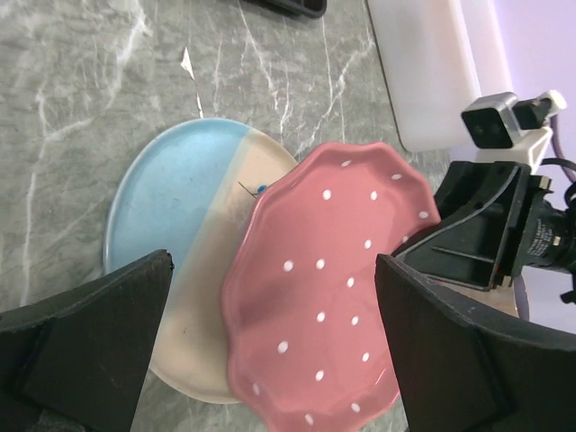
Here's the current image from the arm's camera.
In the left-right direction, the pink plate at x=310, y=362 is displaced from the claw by 2 centimeters right.
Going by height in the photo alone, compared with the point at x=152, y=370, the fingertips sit higher.
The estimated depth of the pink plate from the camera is 22 centimeters.
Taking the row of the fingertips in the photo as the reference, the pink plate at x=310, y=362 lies below it.
